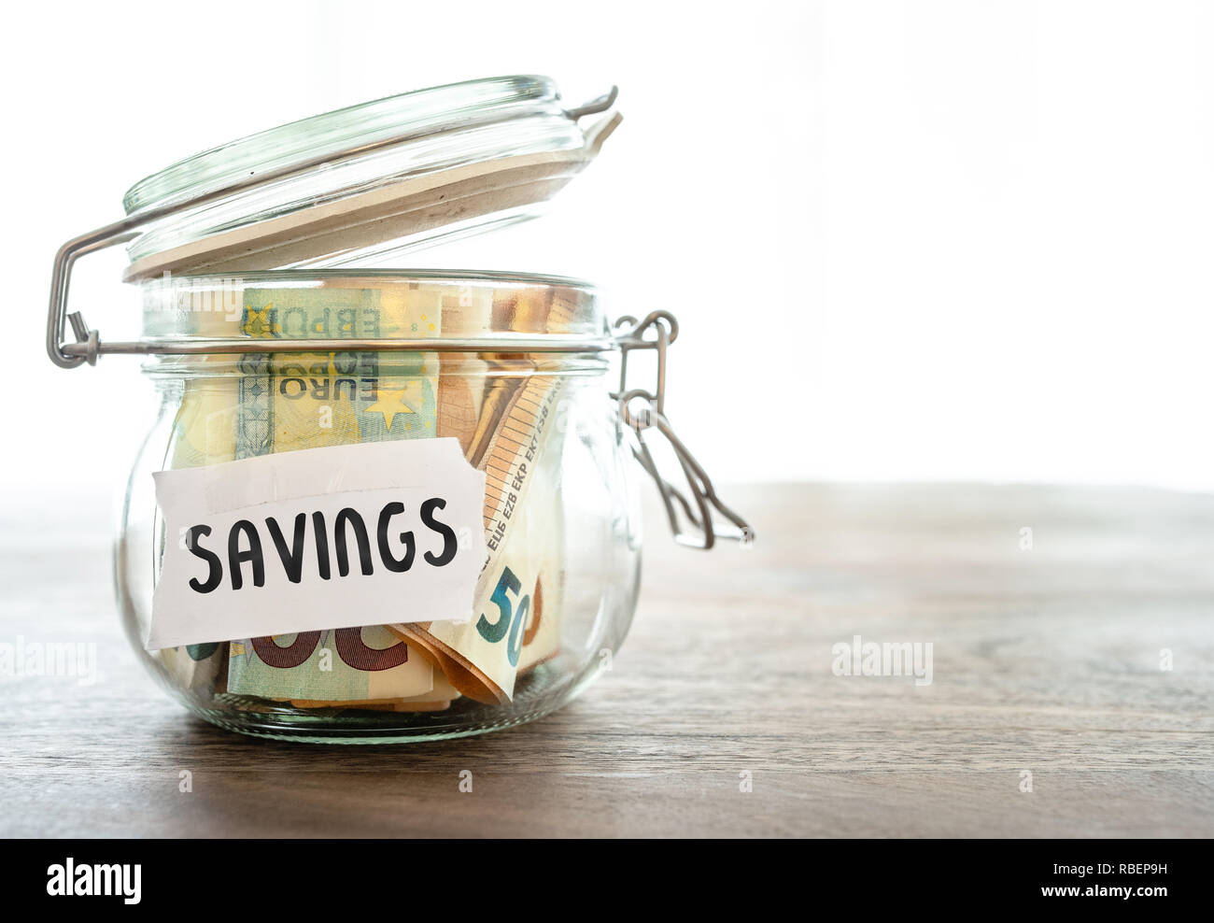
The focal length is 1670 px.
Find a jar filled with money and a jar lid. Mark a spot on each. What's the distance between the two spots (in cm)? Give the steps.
Jar filled with money: pixel (383, 428), depth ≈ 32.3 cm
Jar lid: pixel (364, 178), depth ≈ 32.7 cm
Offset across the image ≈ 4.9 cm
Depth offset = 32.7 - 32.3 = 0.4 cm
Distance = √(offset across the image² + depth offset²) = √(4.9² + 0.4²) = 4.9 cm
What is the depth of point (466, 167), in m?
0.323
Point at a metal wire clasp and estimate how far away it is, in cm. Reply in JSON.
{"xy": [658, 420], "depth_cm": 37.1}
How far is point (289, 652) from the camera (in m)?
0.318
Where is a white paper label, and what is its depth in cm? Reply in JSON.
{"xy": [317, 541], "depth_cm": 31.8}
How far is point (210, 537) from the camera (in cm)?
32.2
